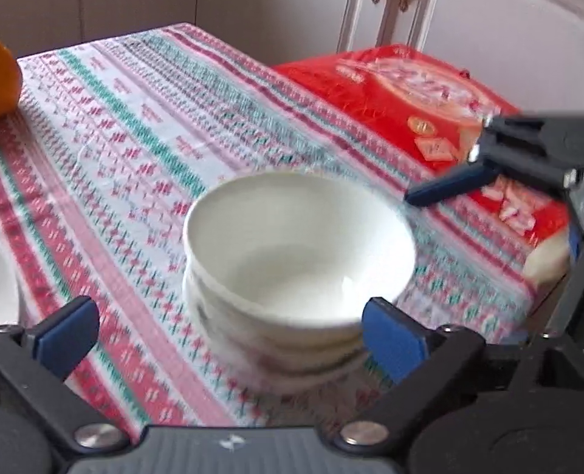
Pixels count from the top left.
Q1. Distance of the surface at (x=76, y=123) from the lens?
A1. about 40 cm

Q2. Check whether the distance from the camera to the surface at (x=268, y=300) exceeds 10 cm. Reply YES or NO.
A2. YES

Q3. Range to the surface at (x=166, y=142)?
A3. about 40 cm

Q4. Could you check which is nearer to the camera, the surface at (x=537, y=53) or the surface at (x=64, y=22)?
A4. the surface at (x=537, y=53)

Q5. What's the z-distance of the surface at (x=511, y=327) from the camera?
A5. about 31 cm

Q6. distance from camera to the surface at (x=222, y=340)?
A6. about 20 cm

